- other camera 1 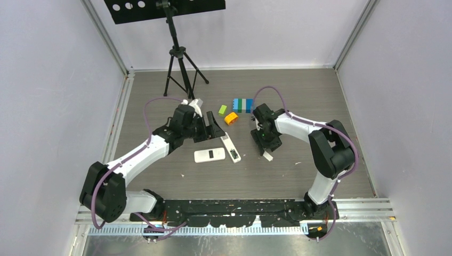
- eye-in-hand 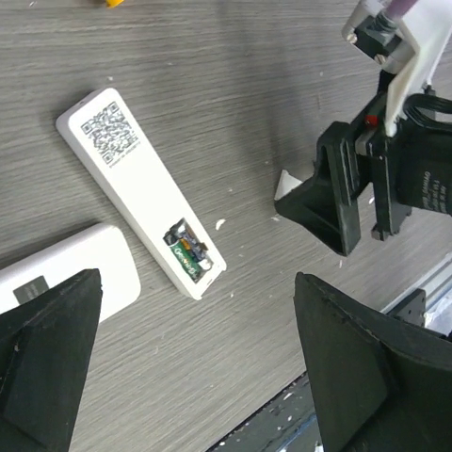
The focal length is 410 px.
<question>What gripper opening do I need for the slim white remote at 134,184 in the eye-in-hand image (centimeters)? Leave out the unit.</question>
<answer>3.9</answer>
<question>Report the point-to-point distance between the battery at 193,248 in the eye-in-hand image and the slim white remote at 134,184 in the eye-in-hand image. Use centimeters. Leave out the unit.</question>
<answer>6.5</answer>
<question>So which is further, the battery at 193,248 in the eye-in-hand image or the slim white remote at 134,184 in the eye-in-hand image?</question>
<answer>battery</answer>
